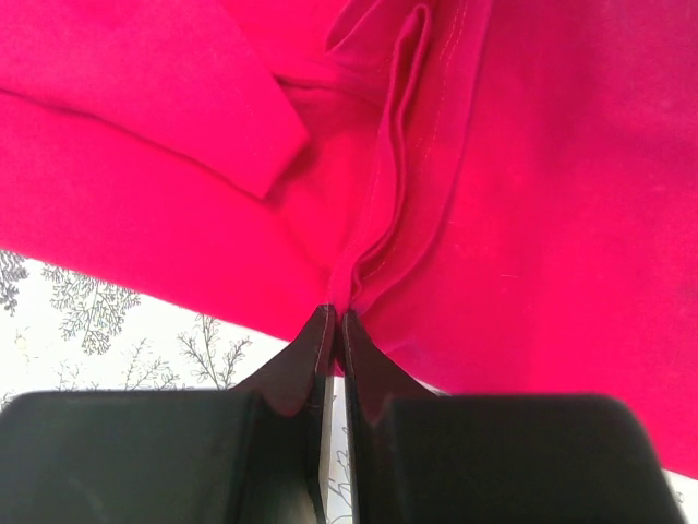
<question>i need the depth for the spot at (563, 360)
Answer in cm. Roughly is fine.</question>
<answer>Its depth is about 18 centimetres.</answer>
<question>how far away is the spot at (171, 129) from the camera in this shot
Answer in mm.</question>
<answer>Maybe 189 millimetres.</answer>
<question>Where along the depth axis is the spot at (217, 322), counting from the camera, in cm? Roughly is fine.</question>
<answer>About 21 centimetres from the camera.</answer>
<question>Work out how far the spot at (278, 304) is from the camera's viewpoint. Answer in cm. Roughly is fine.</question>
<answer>That's 20 centimetres.</answer>
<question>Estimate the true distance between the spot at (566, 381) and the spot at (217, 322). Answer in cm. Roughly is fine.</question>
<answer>Close to 16 centimetres.</answer>
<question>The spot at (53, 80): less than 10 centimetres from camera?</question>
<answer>No.</answer>
